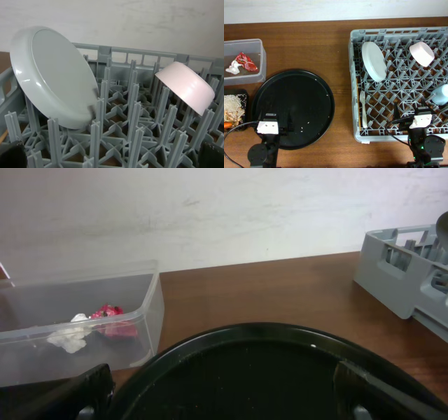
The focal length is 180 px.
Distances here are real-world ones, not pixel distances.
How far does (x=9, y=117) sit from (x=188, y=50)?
0.563 meters

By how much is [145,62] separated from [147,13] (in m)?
0.154

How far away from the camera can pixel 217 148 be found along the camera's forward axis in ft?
0.270

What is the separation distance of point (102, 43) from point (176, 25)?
238 millimetres

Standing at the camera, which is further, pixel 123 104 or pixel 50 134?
pixel 123 104

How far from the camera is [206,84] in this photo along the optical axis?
31.8 cm

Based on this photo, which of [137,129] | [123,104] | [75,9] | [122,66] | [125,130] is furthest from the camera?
[75,9]

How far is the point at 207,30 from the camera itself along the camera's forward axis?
0.579 metres

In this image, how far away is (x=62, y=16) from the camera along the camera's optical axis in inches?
22.35

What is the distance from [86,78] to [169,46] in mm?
367

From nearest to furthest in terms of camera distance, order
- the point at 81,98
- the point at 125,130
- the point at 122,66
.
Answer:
1. the point at 81,98
2. the point at 125,130
3. the point at 122,66

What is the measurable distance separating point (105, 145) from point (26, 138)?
12.8 centimetres

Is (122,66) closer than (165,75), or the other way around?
(165,75)

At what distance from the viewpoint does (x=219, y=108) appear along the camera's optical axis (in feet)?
1.099

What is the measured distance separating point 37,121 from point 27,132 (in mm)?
26

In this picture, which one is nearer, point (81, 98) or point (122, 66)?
point (81, 98)

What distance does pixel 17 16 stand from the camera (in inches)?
22.49

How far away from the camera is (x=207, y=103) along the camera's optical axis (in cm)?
31.2

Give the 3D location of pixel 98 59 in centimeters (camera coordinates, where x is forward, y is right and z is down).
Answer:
(47.1, -3.5, -6.3)

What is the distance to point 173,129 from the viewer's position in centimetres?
33.8

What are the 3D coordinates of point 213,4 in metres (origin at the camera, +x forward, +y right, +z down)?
(0.542, 0.302, -0.236)

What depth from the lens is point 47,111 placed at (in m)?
0.234

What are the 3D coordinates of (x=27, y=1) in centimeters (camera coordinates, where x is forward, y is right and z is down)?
(55.0, -25.3, -24.8)
